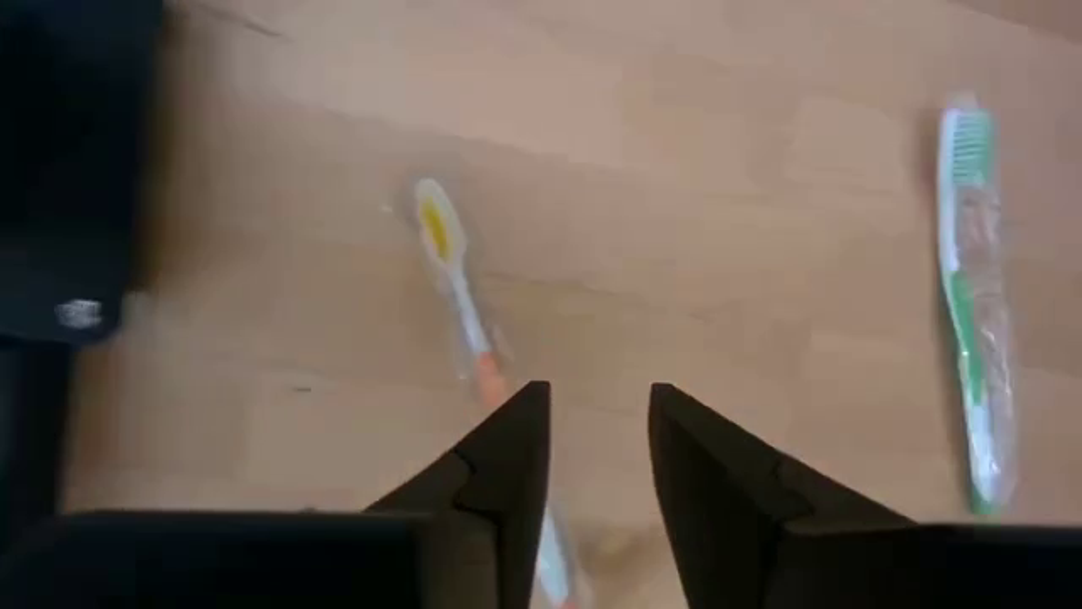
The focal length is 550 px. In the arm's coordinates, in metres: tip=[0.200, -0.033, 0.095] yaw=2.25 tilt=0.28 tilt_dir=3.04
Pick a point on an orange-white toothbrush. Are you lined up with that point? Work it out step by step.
Orange-white toothbrush: at (457, 288)
Going straight down, the gripper lands at: (519, 319)
Error right in the image ≈ -0.023 m
Error up in the image ≈ 0.012 m
Image right, in the arm's axes = (cos(yaw), sin(yaw)) = (cos(2.25), sin(2.25)) = (-0.628, 0.778)
Image up, in the arm's axes = (-sin(yaw), cos(yaw)) = (-0.778, -0.628)
Move = error right · image right + error up · image up = -0.023 · (-0.628, 0.778) + 0.012 · (-0.778, -0.628) = (0.005, -0.025) m
New position = tip + move = (0.200, -0.033) + (0.005, -0.025) = (0.205, -0.058) m
Distance to move = √(0.005² + (-0.025)²) = 0.025 m
Lined up (within 0.02 m)? 0.025 ≥ 0.02, so no
